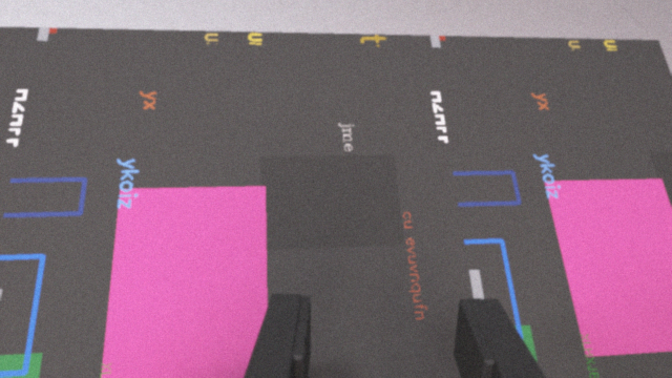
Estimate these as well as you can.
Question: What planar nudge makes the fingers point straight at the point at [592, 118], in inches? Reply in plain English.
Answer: To center the point at [592, 118] on the tool axis, the gripper moves 4.4 inches right and 0.7 inches up.

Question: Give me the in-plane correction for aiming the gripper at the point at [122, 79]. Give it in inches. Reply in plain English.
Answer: To point right at the point at [122, 79], I need to shift 4.3 inches left and 1.5 inches up.

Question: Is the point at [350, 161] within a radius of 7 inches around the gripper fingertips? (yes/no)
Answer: yes

